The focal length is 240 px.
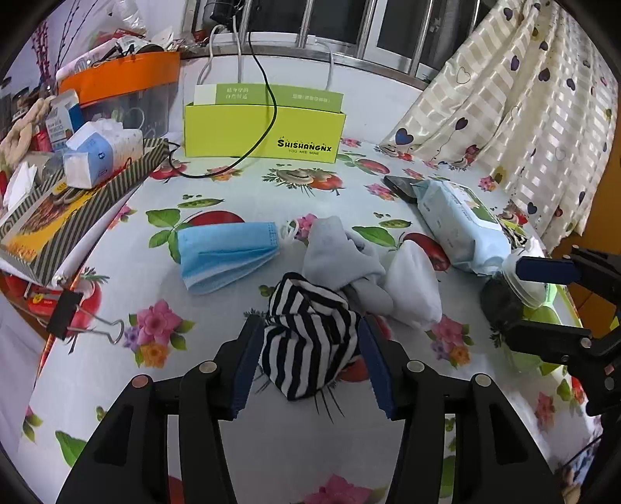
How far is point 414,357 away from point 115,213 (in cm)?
35.6

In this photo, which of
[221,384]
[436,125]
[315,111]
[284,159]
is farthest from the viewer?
[436,125]

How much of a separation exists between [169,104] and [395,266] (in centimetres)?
61.9

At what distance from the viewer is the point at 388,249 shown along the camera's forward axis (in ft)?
0.835

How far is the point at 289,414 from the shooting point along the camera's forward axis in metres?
0.124

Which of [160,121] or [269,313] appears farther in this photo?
[160,121]

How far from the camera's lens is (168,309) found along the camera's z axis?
159 millimetres

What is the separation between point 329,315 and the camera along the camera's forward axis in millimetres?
144

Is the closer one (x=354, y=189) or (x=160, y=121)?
(x=354, y=189)

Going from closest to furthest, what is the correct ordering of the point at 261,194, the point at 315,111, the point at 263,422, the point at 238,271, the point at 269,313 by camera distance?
the point at 263,422 < the point at 269,313 < the point at 238,271 < the point at 261,194 < the point at 315,111

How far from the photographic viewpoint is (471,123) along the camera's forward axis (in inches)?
17.06

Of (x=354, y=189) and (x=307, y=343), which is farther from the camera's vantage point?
(x=354, y=189)

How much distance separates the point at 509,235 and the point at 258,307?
0.384 m

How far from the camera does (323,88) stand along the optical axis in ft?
1.474

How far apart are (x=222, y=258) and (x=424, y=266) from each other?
0.152 metres

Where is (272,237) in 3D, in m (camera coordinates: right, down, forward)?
(-0.029, -0.019, 0.193)

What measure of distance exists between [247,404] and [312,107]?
0.393 meters

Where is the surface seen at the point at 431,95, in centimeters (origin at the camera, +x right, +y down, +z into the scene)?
(30.6, -41.0, 42.9)

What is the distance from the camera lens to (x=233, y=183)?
11.73 inches

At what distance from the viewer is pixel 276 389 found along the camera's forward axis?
0.135 meters

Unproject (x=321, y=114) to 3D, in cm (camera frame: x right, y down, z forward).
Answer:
(2.1, -23.7, 33.5)

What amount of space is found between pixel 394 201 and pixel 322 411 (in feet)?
1.014

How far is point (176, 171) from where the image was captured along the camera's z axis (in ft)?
1.003
